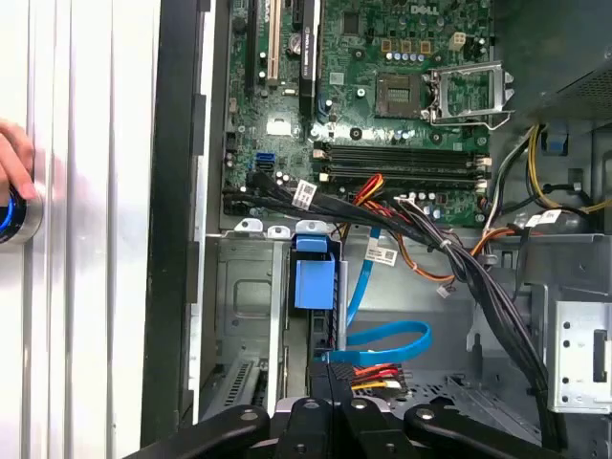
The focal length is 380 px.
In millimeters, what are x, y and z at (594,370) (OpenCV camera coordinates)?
(158, 75, 204)

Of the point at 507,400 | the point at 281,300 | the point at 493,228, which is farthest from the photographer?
the point at 493,228

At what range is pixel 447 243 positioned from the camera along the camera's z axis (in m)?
0.28

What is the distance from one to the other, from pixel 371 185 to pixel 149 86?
9.51 inches

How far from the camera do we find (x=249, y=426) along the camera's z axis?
0.343ft

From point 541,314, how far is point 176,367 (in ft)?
0.81

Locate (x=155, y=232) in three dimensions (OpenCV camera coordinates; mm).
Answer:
(-74, 0, 188)

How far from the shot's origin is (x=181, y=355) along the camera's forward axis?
0.19 metres

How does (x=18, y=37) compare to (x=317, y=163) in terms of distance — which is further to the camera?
(x=18, y=37)

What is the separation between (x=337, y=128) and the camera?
350 mm

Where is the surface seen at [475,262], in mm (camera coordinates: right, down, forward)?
(128, 22, 282)

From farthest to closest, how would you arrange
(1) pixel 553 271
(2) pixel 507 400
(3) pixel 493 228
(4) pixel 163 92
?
(3) pixel 493 228 → (2) pixel 507 400 → (1) pixel 553 271 → (4) pixel 163 92

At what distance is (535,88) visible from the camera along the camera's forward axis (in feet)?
0.97

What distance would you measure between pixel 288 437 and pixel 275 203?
8.13 inches

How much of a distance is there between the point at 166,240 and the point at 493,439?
6.16 inches

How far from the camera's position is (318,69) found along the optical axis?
0.29m

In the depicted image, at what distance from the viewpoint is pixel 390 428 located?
0.10 metres

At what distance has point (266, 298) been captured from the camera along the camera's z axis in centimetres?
35.9

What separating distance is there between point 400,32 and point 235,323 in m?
0.31

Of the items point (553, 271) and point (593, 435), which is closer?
point (593, 435)

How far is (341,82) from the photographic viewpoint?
1.151 ft

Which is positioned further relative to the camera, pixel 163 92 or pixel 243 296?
pixel 243 296

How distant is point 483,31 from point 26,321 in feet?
1.69
